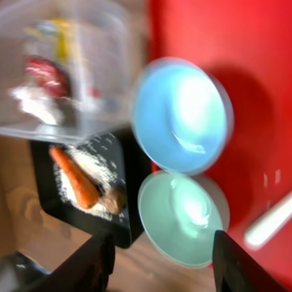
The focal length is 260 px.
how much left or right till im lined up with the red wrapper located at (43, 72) 21 centimeters to the left
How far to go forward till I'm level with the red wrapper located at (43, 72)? 40 centimeters
